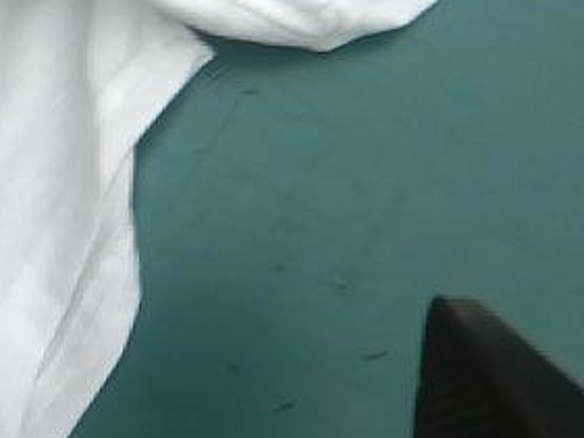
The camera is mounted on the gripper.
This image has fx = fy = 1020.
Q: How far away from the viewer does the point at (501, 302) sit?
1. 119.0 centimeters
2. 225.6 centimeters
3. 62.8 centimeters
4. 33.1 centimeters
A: 4.
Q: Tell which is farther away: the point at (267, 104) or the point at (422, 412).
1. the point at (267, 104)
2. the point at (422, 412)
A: 1.
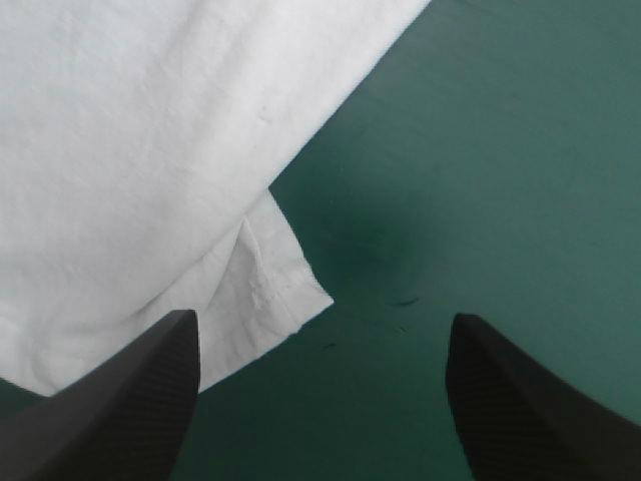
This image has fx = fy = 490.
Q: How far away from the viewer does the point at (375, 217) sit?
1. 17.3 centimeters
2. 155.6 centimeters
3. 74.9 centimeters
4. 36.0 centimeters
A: 1.
